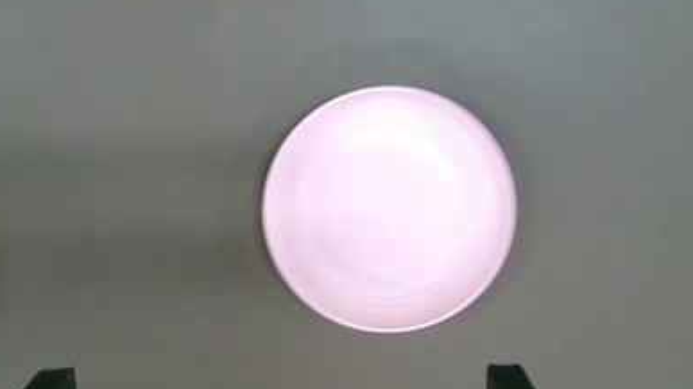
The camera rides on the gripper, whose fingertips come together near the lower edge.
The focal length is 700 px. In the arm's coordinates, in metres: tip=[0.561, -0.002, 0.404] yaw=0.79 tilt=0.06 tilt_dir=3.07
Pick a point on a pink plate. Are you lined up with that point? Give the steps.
Pink plate: at (389, 208)
Going straight down, the gripper lands at: (329, 165)
Error right in the image ≈ 0.049 m
Error up in the image ≈ -0.036 m
Image right, in the arm's axes = (cos(yaw), sin(yaw)) = (cos(0.79), sin(0.79)) = (0.704, 0.710)
Image up, in the arm's axes = (-sin(yaw), cos(yaw)) = (-0.710, 0.704)
Move = error right · image right + error up · image up = 0.049 · (0.704, 0.710) + (-0.036) · (-0.710, 0.704) = (0.060, 0.009) m
Goal = tip + move = (0.561, -0.002) + (0.060, 0.009) = (0.621, 0.007) m
Distance to move = √(0.060² + 0.009²) = 0.061 m
Lined up (within 0.02 m)? 0.061 ≥ 0.02, so no
